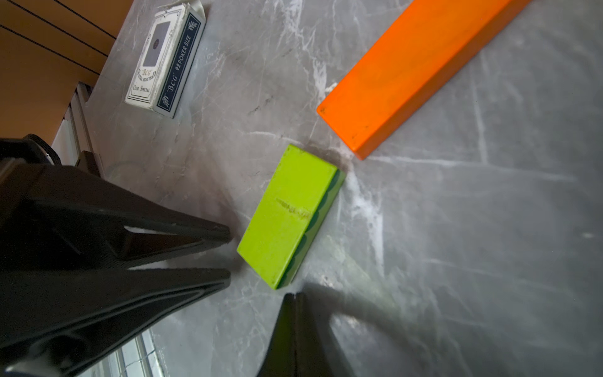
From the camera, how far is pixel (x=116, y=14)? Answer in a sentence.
The z-distance from the camera to pixel (x=116, y=14) is 15.6in.
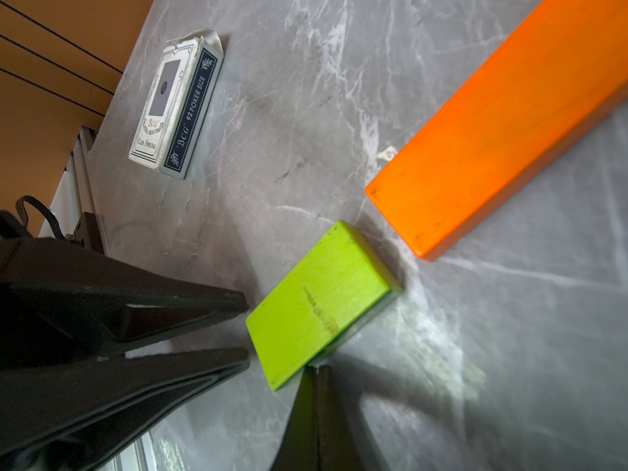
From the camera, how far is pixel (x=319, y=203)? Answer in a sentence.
The z-distance from the camera to pixel (x=319, y=203) is 4.6in.
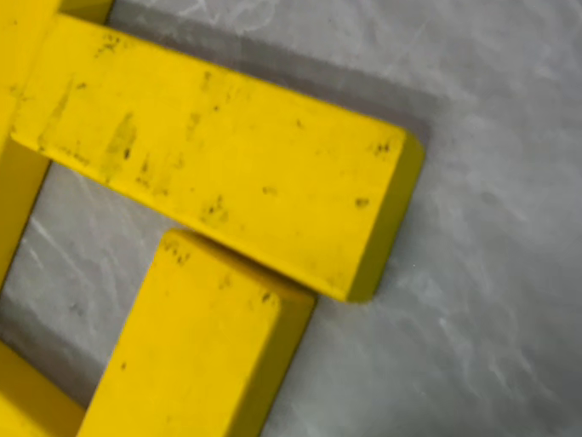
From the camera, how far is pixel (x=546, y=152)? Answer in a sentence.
The z-distance from the camera to pixel (x=546, y=152) is 3.9in.
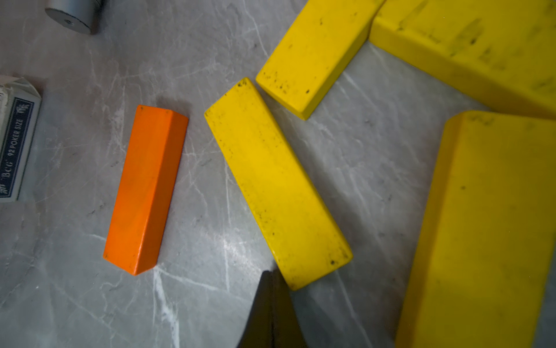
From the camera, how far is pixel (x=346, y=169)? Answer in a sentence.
The z-distance from the camera to pixel (x=346, y=169) is 3.7in.
